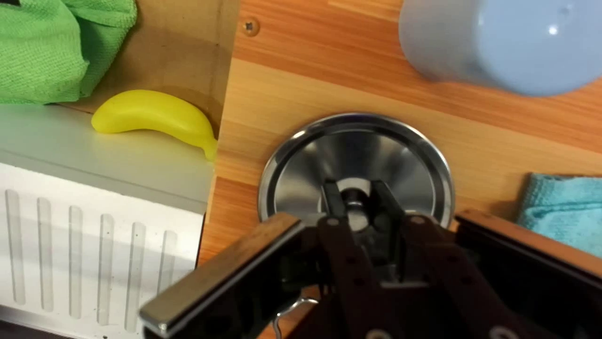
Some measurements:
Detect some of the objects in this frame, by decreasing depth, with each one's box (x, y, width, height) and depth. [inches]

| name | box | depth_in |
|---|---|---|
| yellow toy banana | [92, 90, 125, 71] | 10.0 |
| green cloth | [0, 0, 137, 104] | 8.2 |
| teal cloth | [517, 174, 85, 84] | 6.3 |
| light blue plastic cup | [399, 0, 203, 96] | 3.3 |

